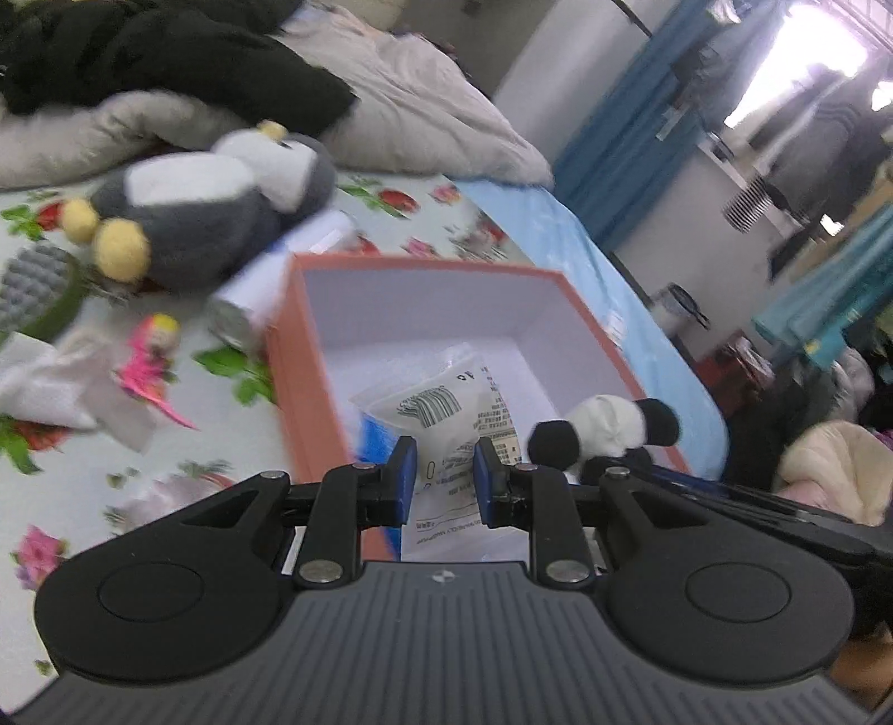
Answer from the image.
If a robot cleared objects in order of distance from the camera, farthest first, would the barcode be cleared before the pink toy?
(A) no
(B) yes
(A) no
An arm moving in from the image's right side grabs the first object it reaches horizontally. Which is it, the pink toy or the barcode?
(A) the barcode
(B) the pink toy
(A) the barcode
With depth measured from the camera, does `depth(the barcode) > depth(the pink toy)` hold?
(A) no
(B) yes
(A) no
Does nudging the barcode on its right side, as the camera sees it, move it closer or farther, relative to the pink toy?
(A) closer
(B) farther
(A) closer
